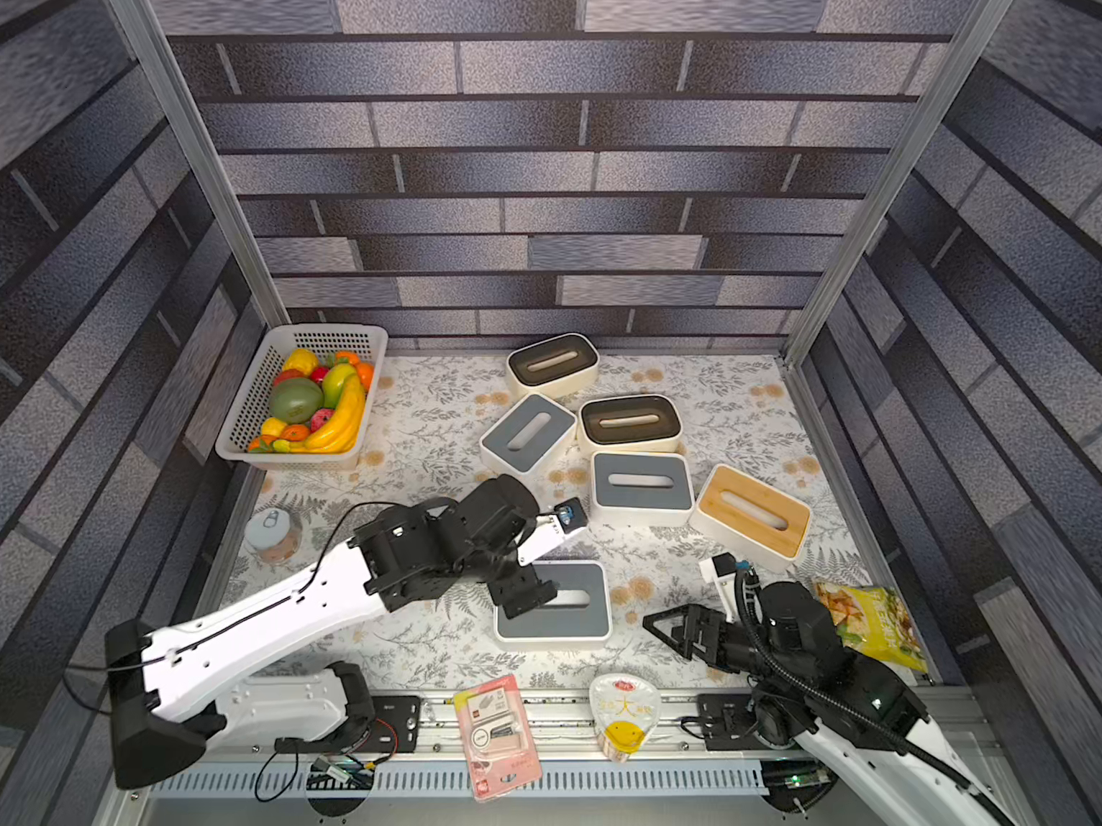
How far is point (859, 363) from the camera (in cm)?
104.0
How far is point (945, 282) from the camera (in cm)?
82.9
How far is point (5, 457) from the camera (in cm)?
56.2
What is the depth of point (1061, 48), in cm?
64.8
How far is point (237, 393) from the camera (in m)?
1.03
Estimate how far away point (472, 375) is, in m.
1.19
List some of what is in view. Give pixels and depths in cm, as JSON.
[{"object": "yellow-green toy pear", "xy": [335, 376], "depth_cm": 107.7}, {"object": "pink blister pack", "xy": [498, 737], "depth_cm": 72.3}, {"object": "orange toy fruit", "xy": [364, 370], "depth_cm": 111.7}, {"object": "white plastic fruit basket", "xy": [303, 398], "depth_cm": 104.1}, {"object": "yellow smiley snack cup", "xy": [624, 707], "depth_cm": 68.9}, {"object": "yellow toy banana bunch", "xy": [337, 436], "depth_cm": 97.9}]
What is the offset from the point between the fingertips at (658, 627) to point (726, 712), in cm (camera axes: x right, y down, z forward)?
10.3, 12.8, 1.3
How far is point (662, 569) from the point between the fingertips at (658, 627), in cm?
17.1
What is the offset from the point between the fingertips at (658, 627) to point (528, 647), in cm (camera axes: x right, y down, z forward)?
-18.5, 6.2, 7.3
